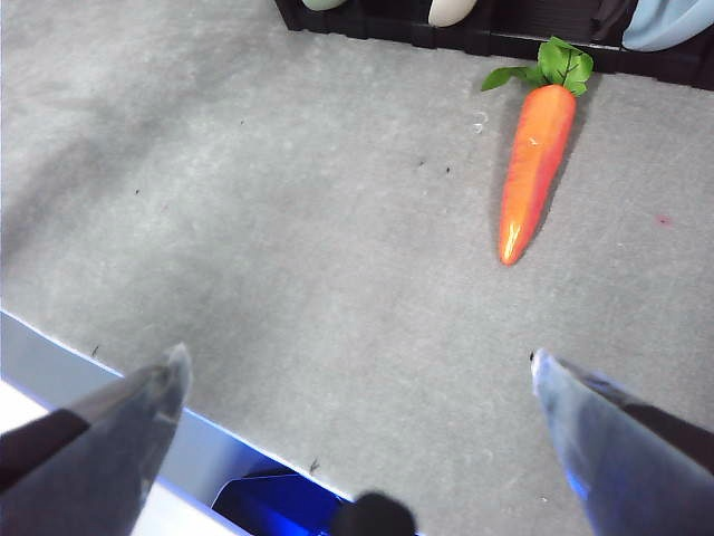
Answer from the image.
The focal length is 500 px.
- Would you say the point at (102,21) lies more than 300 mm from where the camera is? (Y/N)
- Y.
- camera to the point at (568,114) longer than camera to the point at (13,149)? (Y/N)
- N.
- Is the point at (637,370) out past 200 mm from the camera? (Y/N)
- Y.
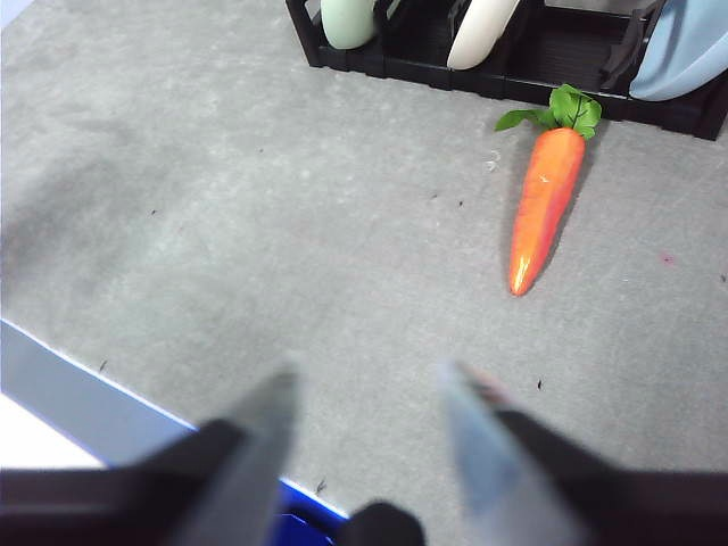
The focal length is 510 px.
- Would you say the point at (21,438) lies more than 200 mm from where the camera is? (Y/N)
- Y.
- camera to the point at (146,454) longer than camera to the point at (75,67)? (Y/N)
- N.
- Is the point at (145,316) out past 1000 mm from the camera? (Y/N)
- N.
